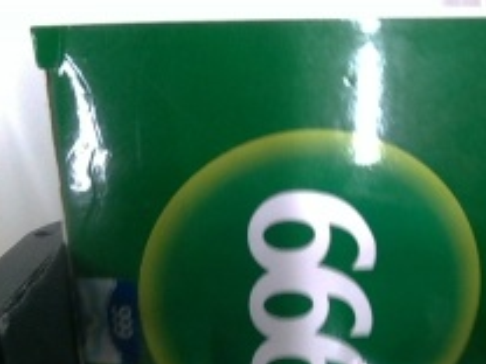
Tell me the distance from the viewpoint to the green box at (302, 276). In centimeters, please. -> 7.5 centimeters
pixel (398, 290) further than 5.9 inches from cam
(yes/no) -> no
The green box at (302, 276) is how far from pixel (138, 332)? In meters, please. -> 0.027 meters
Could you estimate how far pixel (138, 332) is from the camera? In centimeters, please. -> 7.8 centimeters
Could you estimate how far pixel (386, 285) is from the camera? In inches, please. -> 3.0 inches
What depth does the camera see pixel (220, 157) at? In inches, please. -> 2.9 inches
